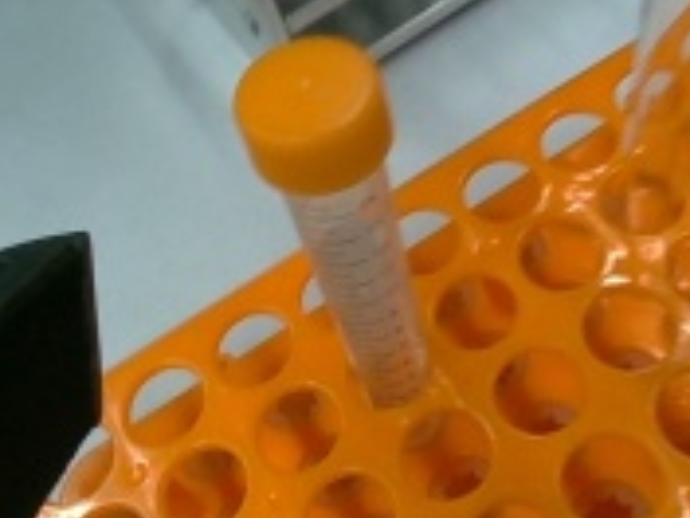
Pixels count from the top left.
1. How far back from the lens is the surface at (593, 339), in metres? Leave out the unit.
0.176
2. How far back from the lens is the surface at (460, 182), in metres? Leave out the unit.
0.201
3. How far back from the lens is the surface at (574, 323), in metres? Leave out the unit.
0.175
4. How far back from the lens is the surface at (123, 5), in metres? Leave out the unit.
0.349
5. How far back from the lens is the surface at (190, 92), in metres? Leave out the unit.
0.313
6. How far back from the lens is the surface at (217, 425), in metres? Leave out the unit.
0.185
